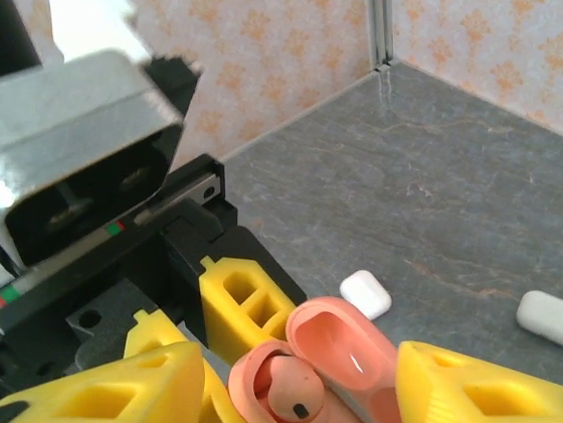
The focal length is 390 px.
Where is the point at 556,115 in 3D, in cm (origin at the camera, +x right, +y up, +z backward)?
(41.7, 14.6, -57.4)

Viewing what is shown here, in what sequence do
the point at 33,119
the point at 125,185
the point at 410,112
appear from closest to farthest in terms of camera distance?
the point at 33,119, the point at 125,185, the point at 410,112

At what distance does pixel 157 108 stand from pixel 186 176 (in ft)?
0.231

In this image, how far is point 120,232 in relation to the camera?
0.134 m

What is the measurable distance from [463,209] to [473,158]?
101 mm

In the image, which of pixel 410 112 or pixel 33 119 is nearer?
pixel 33 119

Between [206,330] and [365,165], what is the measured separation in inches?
19.83

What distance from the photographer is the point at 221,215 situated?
172 mm

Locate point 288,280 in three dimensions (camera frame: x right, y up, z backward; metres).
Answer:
(0.002, -0.025, -0.140)

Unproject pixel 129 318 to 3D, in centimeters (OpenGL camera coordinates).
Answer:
(-4.5, -3.2, -11.9)

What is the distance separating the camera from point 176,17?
0.618 m

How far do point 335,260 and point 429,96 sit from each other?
378 mm

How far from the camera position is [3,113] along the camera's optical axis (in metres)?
0.073

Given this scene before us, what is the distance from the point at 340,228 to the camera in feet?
1.784

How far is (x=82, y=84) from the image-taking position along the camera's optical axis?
8.2cm

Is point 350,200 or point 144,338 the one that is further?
point 350,200

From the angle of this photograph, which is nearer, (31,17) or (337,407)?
(337,407)

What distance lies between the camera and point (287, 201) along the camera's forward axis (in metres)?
0.603

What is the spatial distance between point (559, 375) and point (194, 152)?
0.656 m

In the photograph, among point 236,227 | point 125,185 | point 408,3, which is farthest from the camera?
point 408,3

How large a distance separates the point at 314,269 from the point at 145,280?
0.382 m

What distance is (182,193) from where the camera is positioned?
6.10 inches

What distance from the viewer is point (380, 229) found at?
525 mm
